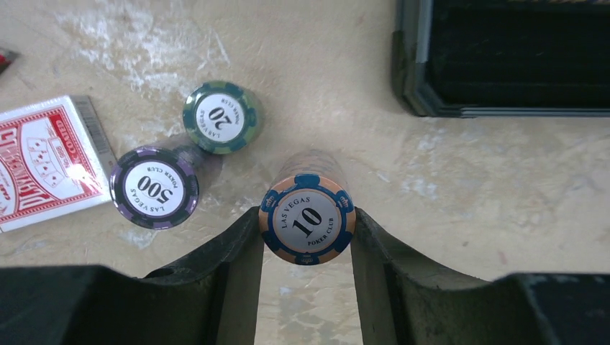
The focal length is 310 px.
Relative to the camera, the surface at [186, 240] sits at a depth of 22.0 centimeters.
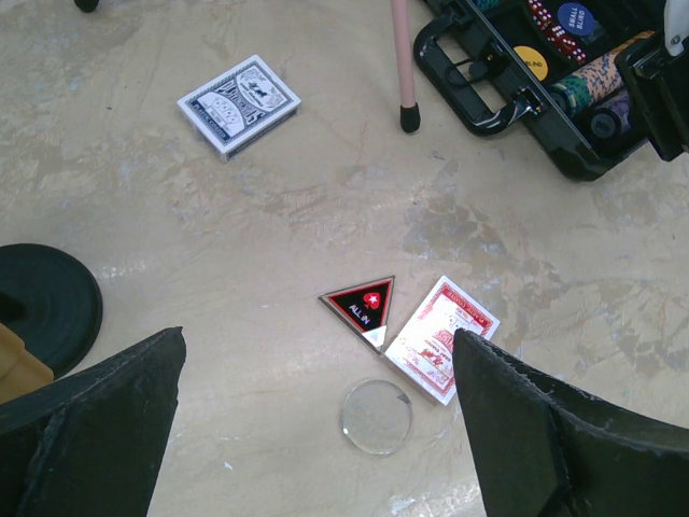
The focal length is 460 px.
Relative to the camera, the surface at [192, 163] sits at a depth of 40.8 centimeters.
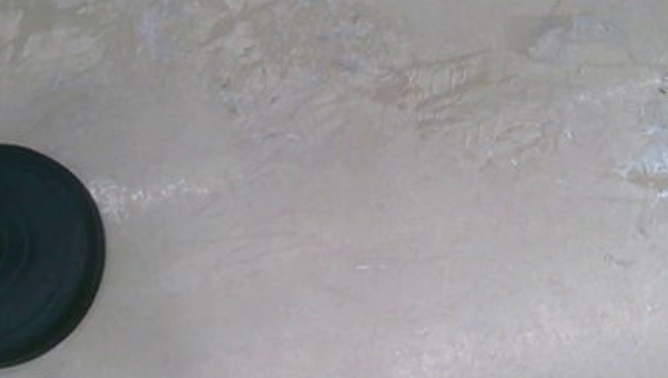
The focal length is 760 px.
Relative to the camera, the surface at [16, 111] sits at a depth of 38.9 centimeters.
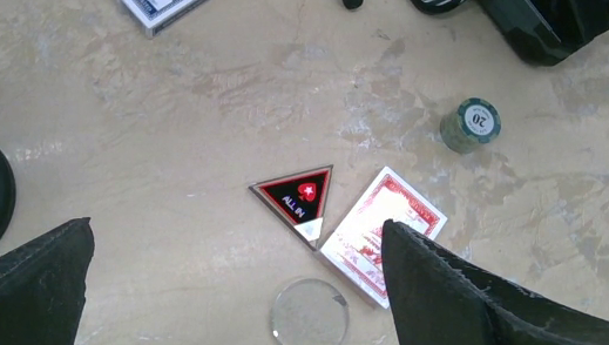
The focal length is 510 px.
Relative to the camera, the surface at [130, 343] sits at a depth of 34.3 centimeters.
